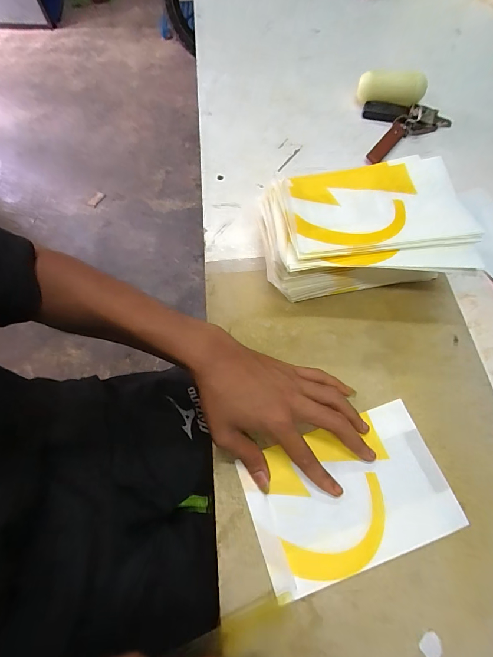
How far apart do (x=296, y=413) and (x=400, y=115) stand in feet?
1.512

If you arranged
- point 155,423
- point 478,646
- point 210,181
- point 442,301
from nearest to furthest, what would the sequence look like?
1. point 478,646
2. point 442,301
3. point 155,423
4. point 210,181

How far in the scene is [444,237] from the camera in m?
0.299

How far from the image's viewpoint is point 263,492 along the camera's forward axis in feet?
0.967

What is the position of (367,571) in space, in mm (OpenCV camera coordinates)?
(98, 198, 269)

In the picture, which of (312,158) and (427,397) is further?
(312,158)

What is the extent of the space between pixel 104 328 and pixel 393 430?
0.297m

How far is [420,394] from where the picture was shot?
12.91 inches

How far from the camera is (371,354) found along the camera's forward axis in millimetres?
347

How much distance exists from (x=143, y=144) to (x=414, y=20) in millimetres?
1332

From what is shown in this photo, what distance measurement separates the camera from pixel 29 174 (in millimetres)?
1693

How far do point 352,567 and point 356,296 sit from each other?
25.8cm

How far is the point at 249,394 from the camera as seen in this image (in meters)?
0.279

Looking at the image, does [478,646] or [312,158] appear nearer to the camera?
[478,646]

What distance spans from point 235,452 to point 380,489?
0.135 m

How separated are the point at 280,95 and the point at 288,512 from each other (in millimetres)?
596

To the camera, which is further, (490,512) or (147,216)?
(147,216)

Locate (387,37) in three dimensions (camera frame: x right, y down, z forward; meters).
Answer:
(0.260, -0.538, 0.610)

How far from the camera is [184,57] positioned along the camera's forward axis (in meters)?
1.946

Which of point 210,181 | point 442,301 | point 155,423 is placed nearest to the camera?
point 442,301

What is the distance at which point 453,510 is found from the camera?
28.3 centimetres

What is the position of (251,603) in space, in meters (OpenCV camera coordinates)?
(0.004, 0.220, 0.264)

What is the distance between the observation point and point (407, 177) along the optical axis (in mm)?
344
